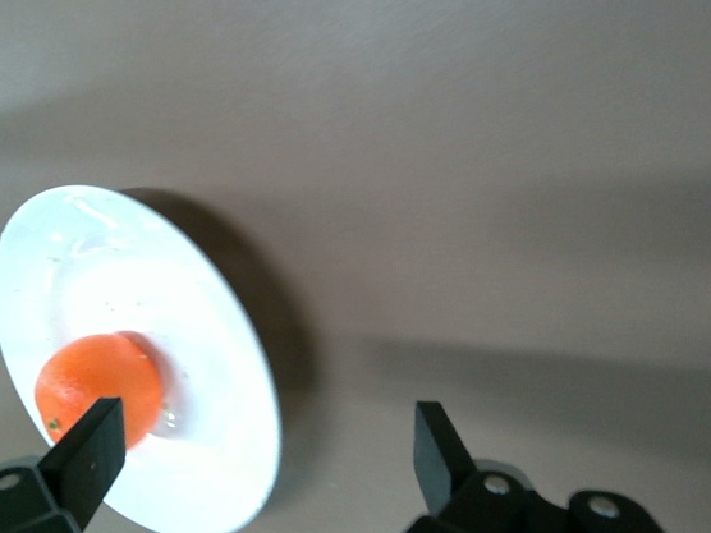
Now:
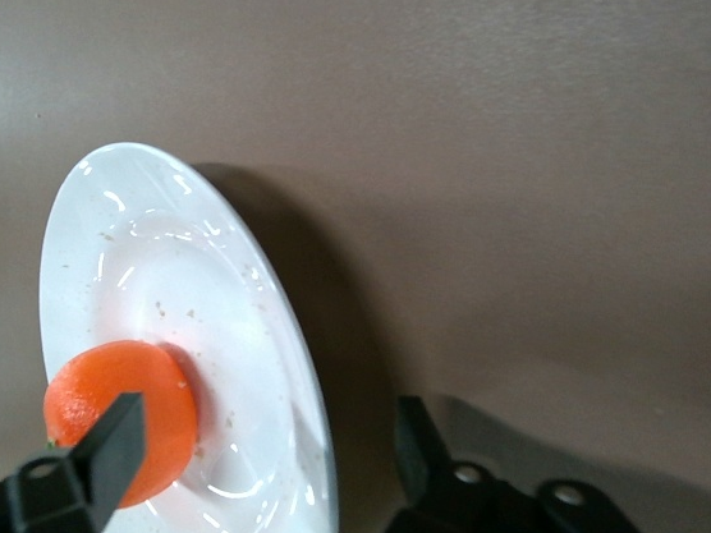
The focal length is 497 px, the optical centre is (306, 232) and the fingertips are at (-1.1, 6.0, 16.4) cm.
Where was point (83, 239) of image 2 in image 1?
[31, 266]
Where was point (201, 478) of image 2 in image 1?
[168, 425]
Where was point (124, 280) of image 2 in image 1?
[74, 290]
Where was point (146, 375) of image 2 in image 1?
[115, 355]
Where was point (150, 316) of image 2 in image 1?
[102, 313]
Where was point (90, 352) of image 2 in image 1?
[64, 349]
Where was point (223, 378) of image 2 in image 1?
[175, 345]
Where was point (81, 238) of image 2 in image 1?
[29, 265]
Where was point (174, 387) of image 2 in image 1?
[138, 360]
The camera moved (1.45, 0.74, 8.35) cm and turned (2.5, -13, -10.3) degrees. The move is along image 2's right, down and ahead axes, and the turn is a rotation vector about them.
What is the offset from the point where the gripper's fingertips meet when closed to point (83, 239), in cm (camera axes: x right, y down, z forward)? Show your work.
Same point in image 1: (31, 266)
Lens distortion: small
Without the rotation = (31, 266) rotated by (-2.5, 13, 10.3) degrees = (160, 248)
Disparity in x = 160 - 83 = 77 px
Pixels from centre = 160 - 306 = -146 px
Depth = (focal length * move right - pixels from centre * move ahead) / disparity = (497 * 1.45 - (-146) * 8.35) / 77 = (720.65 - (-1219.1)) / 77 = 1939.75 / 77 = 25.2 cm
Right of the camera = (x - centre x) * depth / focal length = (83 - 306) * 25.2 / 497 = -11.3 cm
Down from the camera = (y - centre y) * depth / focal length = (239 - 232) * 25.2 / 497 = 0.4 cm
From the fingertips = (right, down, depth) - fingertips = (-11.3, 0.4, 25.2) - (-1.1, 6.0, 16.4) = (-10.2, -5.6, 8.8) cm
Between the fingers? no
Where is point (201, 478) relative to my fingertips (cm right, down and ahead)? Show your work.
Same point in image 1: (168, 425)
Lens distortion: small
Without the rotation = (168, 425) rotated by (-2.5, 13, 10.3) degrees = (249, 424)
Disparity in y = 424 - 478 = -54 px
Pixels from centre = 424 - 232 = 192 px
Depth = (focal length * move down - pixels from centre * move ahead) / disparity = (497 * 0.74 - 192 * 8.35) / (-54) = (367.78 - 1603.2) / (-54) = -1235.42 / (-54) = 22.9 cm
Right of the camera = (x - centre x) * depth / focal length = (201 - 306) * 22.9 / 497 = -4.8 cm
Down from the camera = (y - centre y) * depth / focal length = (478 - 232) * 22.9 / 497 = 11.3 cm
From the fingertips = (right, down, depth) - fingertips = (-4.8, 11.3, 22.9) - (-1.1, 6.0, 16.4) = (-3.7, 5.3, 6.5) cm
Between the fingers? no
